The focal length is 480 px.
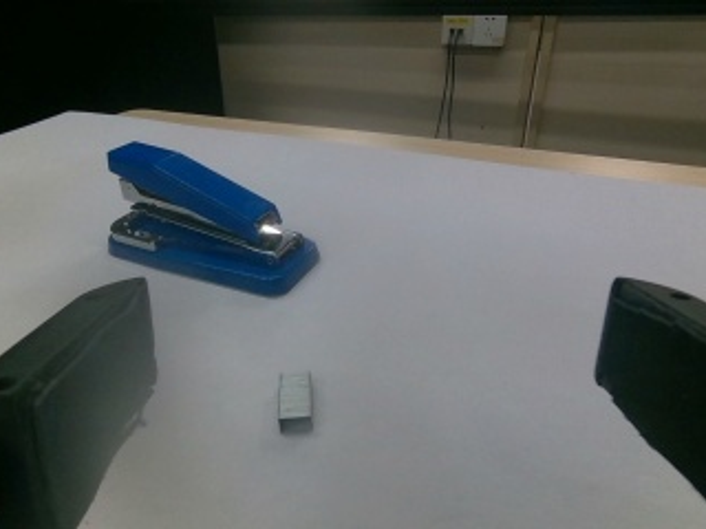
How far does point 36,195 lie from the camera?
37.8 cm

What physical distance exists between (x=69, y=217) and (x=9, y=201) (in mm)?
75

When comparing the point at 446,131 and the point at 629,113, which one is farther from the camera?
the point at 446,131

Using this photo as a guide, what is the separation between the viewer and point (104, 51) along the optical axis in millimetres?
990

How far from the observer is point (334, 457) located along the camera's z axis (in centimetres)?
17.2

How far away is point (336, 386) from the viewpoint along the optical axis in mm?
200

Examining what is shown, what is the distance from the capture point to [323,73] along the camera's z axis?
1527 mm

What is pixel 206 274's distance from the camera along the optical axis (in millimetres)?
265

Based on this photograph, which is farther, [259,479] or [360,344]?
[360,344]

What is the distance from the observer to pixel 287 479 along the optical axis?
0.541 ft

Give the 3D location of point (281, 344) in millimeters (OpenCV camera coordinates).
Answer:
(-34, 37, 222)

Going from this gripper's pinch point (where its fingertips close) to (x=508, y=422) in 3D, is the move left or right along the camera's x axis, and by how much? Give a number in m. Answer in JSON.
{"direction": "right", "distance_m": 0.055}

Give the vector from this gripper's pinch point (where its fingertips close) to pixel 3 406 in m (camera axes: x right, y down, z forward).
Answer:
(-0.045, 0.011, -0.058)

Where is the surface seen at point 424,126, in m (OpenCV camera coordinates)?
(0.221, -0.429, 1.502)

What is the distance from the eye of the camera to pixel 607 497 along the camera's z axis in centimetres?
15.8

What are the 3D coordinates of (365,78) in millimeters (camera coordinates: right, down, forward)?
(36, -579, 1489)

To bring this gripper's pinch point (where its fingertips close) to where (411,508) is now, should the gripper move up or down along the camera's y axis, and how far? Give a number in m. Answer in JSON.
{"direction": "down", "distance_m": 0.073}

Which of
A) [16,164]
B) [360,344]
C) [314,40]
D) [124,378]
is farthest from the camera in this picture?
[314,40]

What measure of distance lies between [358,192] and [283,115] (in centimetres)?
139.5

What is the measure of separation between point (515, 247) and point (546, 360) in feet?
0.30

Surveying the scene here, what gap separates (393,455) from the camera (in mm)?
172

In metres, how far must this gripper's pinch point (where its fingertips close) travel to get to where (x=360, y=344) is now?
0.11

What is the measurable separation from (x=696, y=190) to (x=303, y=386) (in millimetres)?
311

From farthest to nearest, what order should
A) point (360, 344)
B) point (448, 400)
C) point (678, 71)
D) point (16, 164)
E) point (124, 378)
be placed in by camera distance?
point (678, 71)
point (16, 164)
point (360, 344)
point (448, 400)
point (124, 378)

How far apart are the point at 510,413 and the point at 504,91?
4.516ft

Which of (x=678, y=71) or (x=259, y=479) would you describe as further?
(x=678, y=71)

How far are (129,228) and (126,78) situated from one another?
0.94 meters
